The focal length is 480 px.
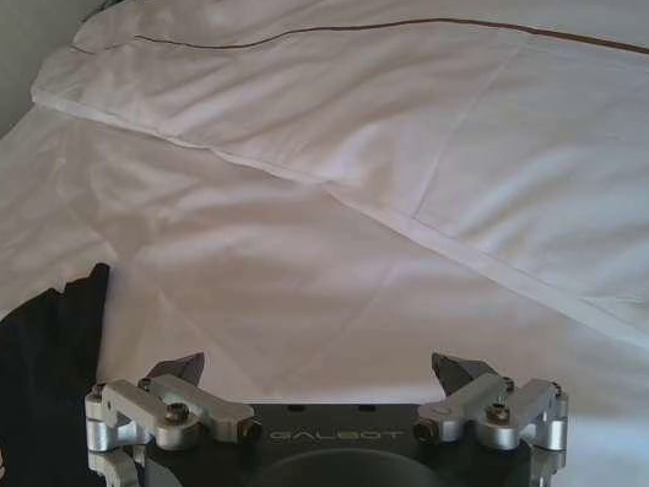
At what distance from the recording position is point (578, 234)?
0.320 m

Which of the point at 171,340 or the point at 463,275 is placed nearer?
the point at 463,275

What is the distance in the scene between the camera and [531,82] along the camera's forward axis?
0.370 meters

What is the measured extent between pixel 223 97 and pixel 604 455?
581 mm

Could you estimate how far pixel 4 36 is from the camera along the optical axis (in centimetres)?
280.8

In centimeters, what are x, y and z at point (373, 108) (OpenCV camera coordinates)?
(4.4, -12.2, 43.8)

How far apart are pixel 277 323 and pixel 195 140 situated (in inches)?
14.15

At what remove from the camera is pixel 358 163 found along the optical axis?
1.428 feet

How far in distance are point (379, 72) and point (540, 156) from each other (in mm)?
180

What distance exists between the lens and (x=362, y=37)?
0.511 metres

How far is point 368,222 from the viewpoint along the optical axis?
0.469 m

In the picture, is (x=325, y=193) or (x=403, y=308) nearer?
(x=403, y=308)

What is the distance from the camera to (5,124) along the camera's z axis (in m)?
2.891

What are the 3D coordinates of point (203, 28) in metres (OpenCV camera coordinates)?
(-0.224, -0.396, 0.876)

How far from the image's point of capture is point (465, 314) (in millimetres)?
369

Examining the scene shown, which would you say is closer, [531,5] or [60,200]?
[531,5]

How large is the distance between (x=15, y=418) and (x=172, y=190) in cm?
34.0
